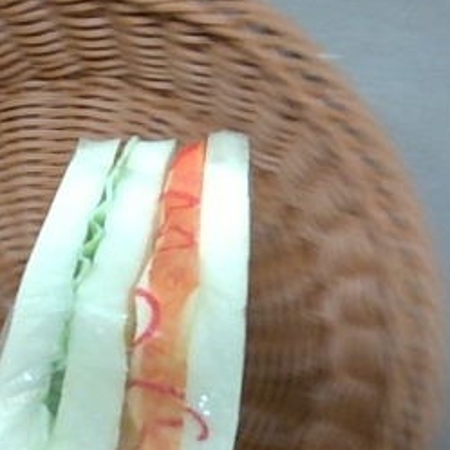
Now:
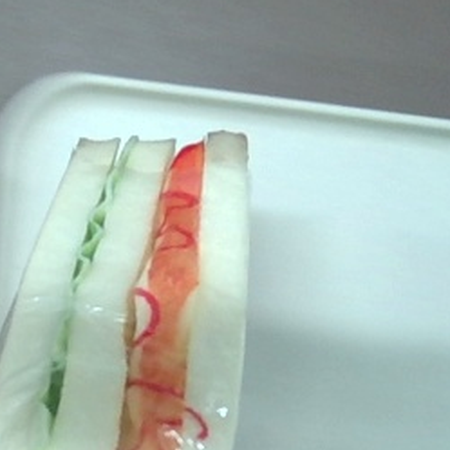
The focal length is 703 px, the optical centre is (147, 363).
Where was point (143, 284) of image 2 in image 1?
moved
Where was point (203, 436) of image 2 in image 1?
moved
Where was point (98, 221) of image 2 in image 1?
moved
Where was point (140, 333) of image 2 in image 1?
moved
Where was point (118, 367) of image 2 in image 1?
moved
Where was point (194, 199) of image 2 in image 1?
moved
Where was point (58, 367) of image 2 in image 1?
moved
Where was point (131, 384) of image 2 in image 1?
moved
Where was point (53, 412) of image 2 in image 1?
moved
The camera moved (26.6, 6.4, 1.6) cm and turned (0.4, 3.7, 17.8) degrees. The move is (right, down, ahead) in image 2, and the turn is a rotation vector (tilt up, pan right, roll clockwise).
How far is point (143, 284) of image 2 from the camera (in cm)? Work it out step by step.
Match in image 1: it moved, so can't triangulate
Depth by eye ≈ 14.8 cm
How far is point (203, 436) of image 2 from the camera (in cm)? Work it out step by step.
Match in image 1: it moved, so can't triangulate
Depth by eye ≈ 13.3 cm
